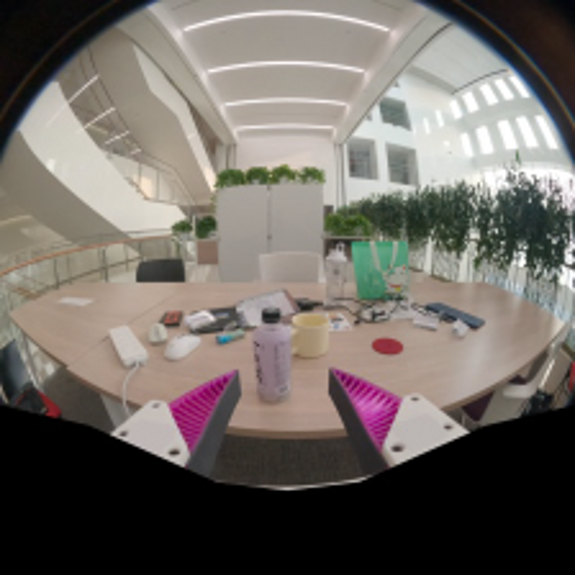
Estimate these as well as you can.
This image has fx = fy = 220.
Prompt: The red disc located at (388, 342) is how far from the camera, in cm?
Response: about 57.0 cm

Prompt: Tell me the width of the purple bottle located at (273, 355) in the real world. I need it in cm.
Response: about 5.8 cm

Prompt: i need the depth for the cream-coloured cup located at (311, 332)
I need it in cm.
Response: about 51.3 cm

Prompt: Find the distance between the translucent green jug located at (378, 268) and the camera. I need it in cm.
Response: about 91.9 cm

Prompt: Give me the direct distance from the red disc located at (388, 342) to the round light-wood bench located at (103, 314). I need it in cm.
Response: about 112.5 cm

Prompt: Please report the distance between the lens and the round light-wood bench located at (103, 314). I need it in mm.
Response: about 739 mm

